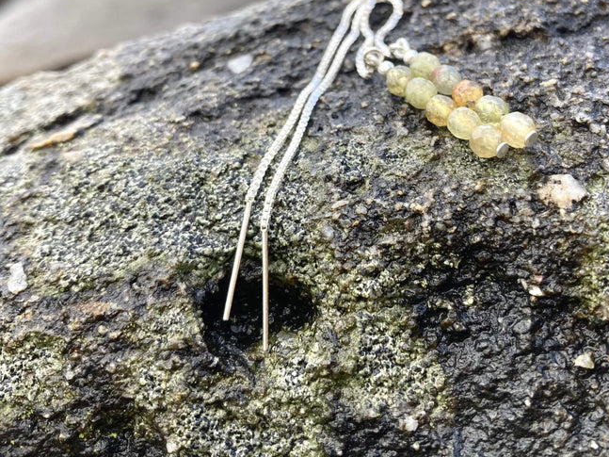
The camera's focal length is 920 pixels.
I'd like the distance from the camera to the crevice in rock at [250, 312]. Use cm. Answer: 11.6
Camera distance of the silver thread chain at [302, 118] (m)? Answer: 0.127
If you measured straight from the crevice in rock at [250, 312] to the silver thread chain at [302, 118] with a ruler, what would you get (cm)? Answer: 2.8
